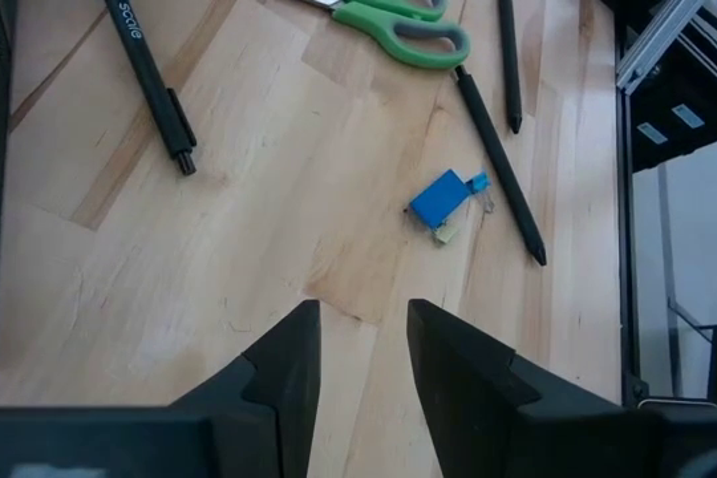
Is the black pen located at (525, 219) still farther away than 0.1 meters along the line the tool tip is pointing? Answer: yes
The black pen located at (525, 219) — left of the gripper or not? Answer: no
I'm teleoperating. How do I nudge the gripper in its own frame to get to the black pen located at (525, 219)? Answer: right 0.118 meters, down 0.025 meters and forward 0.170 meters
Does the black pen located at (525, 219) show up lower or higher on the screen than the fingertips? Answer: higher
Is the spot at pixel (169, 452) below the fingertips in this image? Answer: yes
